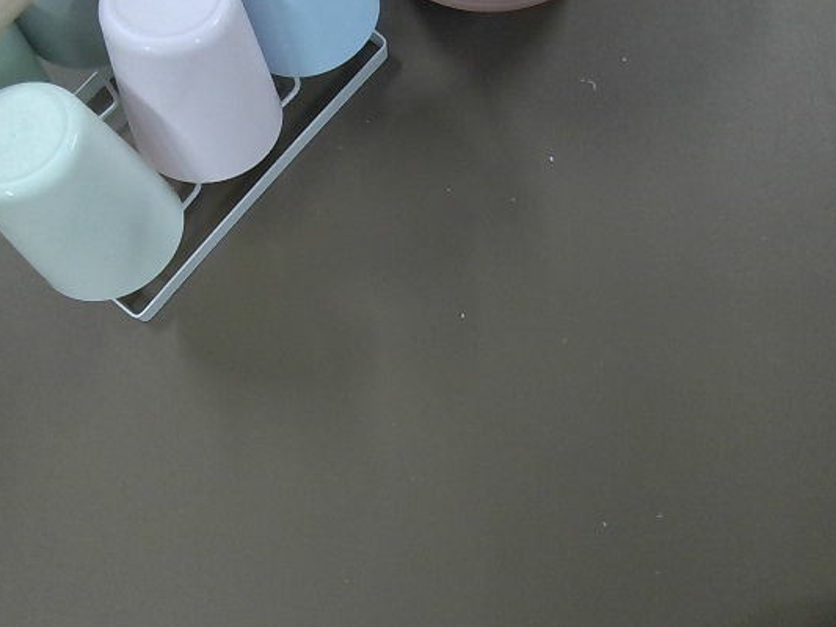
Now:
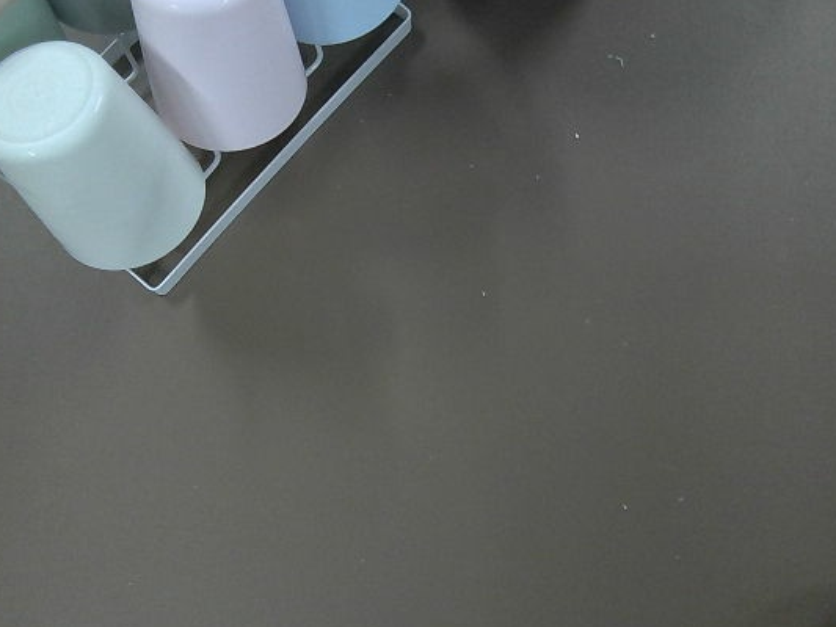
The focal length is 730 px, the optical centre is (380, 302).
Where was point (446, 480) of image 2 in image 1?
[427, 501]
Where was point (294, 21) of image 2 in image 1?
[267, 56]
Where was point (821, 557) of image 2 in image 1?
[798, 571]
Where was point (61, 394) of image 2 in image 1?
[47, 422]
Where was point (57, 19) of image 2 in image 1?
[36, 55]
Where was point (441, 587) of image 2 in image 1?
[424, 608]
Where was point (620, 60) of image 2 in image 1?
[592, 84]
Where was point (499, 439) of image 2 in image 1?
[480, 460]
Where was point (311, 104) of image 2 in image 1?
[288, 132]
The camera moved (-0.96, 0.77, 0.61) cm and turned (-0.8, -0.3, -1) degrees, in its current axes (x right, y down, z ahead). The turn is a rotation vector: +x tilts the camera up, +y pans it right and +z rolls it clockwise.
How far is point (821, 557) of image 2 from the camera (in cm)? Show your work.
In image 1: (798, 571)
Lens distortion: small
With the camera's turn undone = (798, 571) rotated by (0.8, 0.3, 1) degrees = (796, 568)
Parallax in x = 796 - 821 = -25 px
Pixels from centre = 796 - 380 = 416 px
Depth = (focal length * move right - pixels from centre * move ahead) / parallax = (730 * (-0.96) - 416 * 0.61) / (-25) = (-700.8 - 253.76) / (-25) = -954.56 / (-25) = 38.2 cm
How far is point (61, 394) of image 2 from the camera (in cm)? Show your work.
In image 1: (47, 422)
Lens distortion: small
With the camera's turn undone = (47, 422) rotated by (0.8, 0.3, 1) degrees = (50, 406)
Parallax in y = 406 - 394 = 12 px
Pixels from centre = 406 - 302 = 104 px
Depth = (focal length * move down - pixels from centre * move ahead) / parallax = (730 * 0.77 - 104 * 0.61) / 12 = (562.1 - 63.44) / 12 = 498.66 / 12 = 41.6 cm
